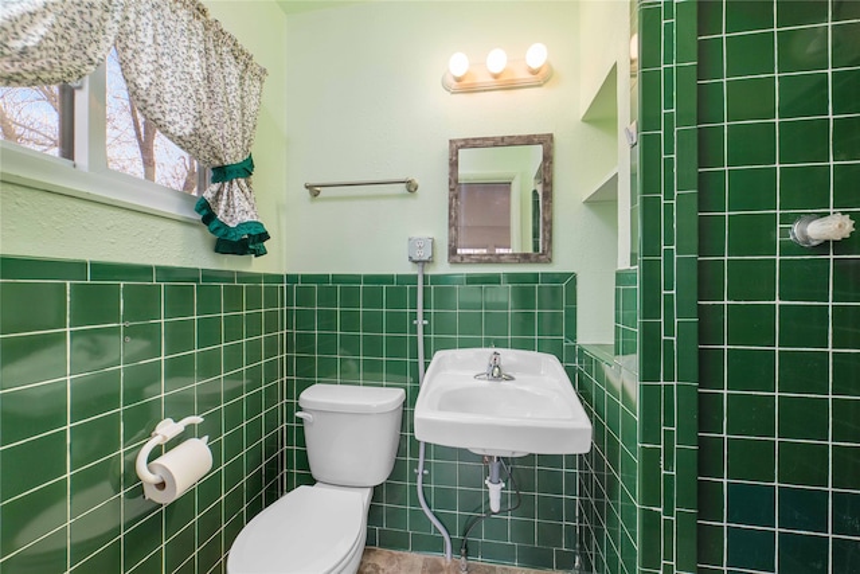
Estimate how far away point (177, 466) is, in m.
0.94
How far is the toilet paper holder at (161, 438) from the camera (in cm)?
94.9
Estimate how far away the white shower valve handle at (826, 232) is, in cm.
77.8
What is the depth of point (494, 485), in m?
1.16
